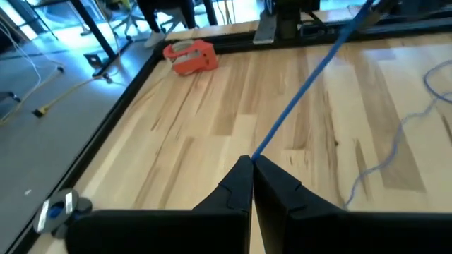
- Zoomed in at the top of this image and scrolling down, which of the partly wound spool at column 191, row 55 or the small black spool at column 65, row 207 comes into view first?
= the partly wound spool
- Scanning this photo from top to bottom, which do you reach first, the partly wound spool at column 191, row 55 or the small black spool at column 65, row 207?
= the partly wound spool
- Which side of the small black spool at column 65, row 207 would I tap, right or left as seen in the image, to move it farther from the partly wound spool at column 191, row 55?
= right
- Which way does the partly wound spool at column 191, row 55 slide in the picture if it's pulled toward the small black spool at column 65, row 207, right or left?
= left
- If two balls were rolled at equal speed straight from the camera, one to the partly wound spool at column 191, row 55 and one to the small black spool at column 65, row 207, which object would be hit later, the partly wound spool at column 191, row 55 or the small black spool at column 65, row 207?
= the partly wound spool
